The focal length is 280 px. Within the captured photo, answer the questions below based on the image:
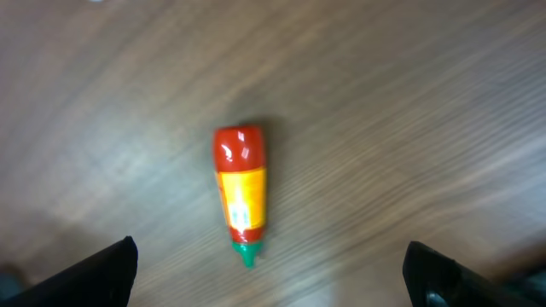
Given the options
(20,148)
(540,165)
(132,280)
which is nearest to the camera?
(132,280)

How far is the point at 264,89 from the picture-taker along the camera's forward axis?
352mm

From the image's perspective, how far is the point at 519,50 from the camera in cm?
28.8

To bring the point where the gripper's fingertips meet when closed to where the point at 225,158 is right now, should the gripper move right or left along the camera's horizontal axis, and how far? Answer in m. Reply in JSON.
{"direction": "left", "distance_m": 0.050}

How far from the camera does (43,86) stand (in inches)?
16.89

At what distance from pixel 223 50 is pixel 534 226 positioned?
41.5cm

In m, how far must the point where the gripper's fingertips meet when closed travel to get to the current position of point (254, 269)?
0.312

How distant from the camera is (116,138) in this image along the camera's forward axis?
40.8cm

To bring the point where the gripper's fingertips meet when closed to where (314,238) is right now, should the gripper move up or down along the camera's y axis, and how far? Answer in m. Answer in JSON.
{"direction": "down", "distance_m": 0.076}

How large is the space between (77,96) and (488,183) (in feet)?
1.843

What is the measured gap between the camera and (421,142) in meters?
0.317

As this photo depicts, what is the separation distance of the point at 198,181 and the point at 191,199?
0.030 metres

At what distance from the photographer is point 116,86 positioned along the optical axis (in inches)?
15.75

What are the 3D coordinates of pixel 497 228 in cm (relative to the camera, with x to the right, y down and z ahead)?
(25.7, 8.6, 30.9)

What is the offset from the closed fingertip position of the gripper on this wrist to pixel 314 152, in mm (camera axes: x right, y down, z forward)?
(55, -35, 251)

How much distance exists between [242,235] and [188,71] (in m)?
0.228

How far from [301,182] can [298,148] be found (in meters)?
0.043

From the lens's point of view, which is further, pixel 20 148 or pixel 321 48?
pixel 20 148

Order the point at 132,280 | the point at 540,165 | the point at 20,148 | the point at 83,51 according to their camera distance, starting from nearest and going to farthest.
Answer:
the point at 132,280, the point at 540,165, the point at 83,51, the point at 20,148

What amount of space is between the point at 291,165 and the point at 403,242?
0.542ft

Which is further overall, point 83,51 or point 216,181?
point 83,51

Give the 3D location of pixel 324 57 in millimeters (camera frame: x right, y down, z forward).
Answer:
(65, -114, 332)

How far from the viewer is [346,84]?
329 millimetres

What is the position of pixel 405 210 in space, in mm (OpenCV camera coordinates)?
(161, 69, 328)

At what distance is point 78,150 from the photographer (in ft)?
1.397

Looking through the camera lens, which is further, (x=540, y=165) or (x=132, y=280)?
(x=540, y=165)

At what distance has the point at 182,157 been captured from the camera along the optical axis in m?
0.386
